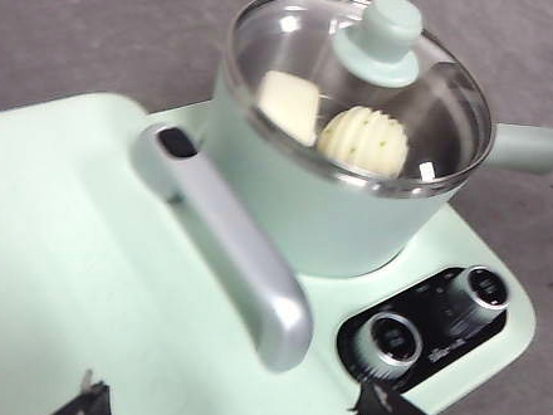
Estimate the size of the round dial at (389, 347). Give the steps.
True size ≈ 3.3 cm
Endpoints: (364, 322), (409, 367)
Size in pixels = sqrt((409 - 364)^2 + (367 - 322)^2) = 64 px
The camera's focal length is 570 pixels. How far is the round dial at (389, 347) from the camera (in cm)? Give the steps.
Depth = focal length * true size / size in pixels = 570 * 3.3 / 64 = 29.4 cm
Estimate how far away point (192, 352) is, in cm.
26.3
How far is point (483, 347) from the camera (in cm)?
34.9
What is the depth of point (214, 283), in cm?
28.4
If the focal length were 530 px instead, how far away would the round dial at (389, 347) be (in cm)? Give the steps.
Depth = focal length * true size / size in pixels = 530 * 3.3 / 64 = 27.3 cm
